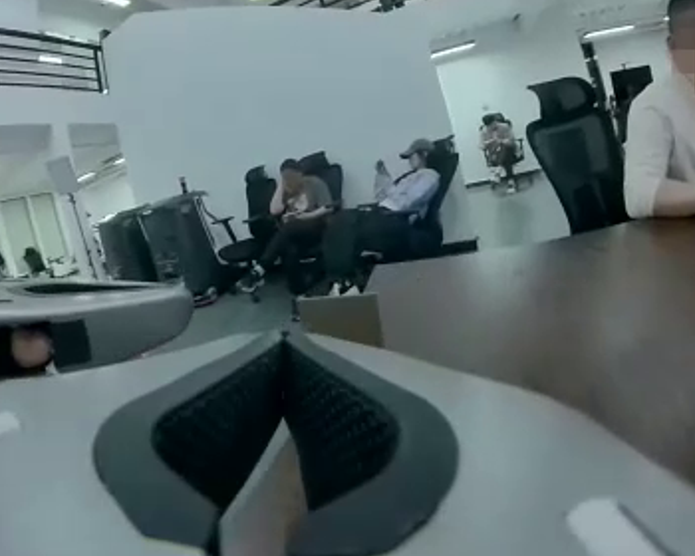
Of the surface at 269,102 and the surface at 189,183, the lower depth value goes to the surface at 269,102.
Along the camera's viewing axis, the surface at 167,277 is 2.60 metres out.
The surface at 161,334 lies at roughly 0.16 metres from the camera.
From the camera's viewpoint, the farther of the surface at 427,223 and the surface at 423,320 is the surface at 427,223.
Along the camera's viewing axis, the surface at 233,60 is 2.26 metres out.
